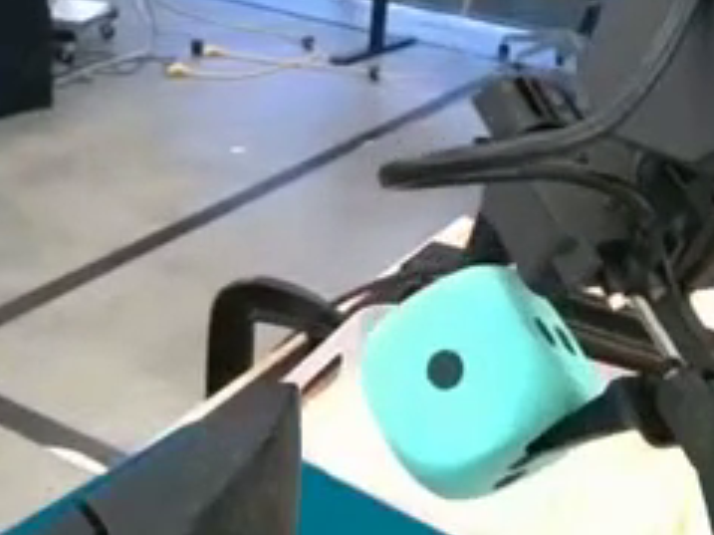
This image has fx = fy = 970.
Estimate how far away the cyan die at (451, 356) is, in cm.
42.3
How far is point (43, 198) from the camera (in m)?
2.940
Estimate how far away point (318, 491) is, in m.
0.475
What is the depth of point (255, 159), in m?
3.443
